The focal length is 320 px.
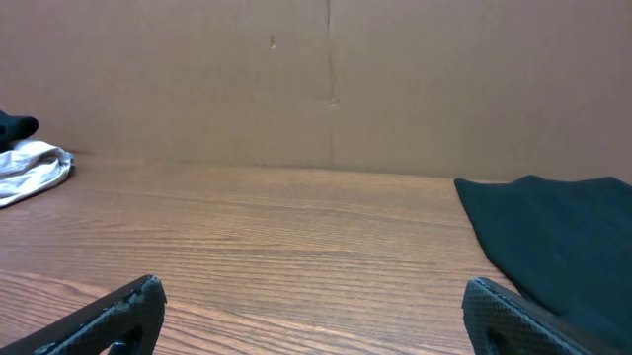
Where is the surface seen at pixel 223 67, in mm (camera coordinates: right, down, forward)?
(-169, -205, 604)

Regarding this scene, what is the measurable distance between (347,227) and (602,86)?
460 millimetres

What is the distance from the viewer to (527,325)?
0.222ft

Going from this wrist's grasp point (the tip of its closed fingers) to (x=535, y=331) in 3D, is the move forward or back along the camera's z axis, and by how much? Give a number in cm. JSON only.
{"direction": "back", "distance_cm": 2.9}

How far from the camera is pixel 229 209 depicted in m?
0.519

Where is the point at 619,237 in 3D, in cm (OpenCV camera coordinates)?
(38.8, 7.8, 40.2)

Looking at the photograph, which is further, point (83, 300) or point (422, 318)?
point (83, 300)

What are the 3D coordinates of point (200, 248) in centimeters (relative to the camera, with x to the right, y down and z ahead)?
(-15.0, 9.8, 42.8)

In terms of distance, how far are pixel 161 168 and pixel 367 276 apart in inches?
20.53

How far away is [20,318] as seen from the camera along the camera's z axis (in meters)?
0.328

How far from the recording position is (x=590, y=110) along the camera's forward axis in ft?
1.695

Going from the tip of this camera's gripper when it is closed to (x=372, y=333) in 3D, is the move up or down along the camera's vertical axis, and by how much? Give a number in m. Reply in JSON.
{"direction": "down", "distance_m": 0.114}

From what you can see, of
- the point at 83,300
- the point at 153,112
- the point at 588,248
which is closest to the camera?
the point at 83,300

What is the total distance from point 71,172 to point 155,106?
234 millimetres

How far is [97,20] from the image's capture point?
61.1cm

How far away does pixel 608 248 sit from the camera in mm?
380

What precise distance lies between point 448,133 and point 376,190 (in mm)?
169

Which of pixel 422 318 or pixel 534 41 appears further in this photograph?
pixel 534 41

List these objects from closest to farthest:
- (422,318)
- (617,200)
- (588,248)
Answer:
(422,318) → (588,248) → (617,200)

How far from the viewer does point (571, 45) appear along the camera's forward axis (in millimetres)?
482

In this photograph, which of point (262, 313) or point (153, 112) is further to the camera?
point (153, 112)

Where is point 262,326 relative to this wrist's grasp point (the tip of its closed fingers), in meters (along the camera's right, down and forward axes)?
(-0.049, 0.112, 0.216)

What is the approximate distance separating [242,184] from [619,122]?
64.6cm

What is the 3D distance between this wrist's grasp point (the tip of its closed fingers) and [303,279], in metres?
0.287

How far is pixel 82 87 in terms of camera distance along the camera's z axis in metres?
0.690

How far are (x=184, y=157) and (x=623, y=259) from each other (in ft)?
2.460

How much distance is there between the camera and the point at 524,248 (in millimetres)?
388
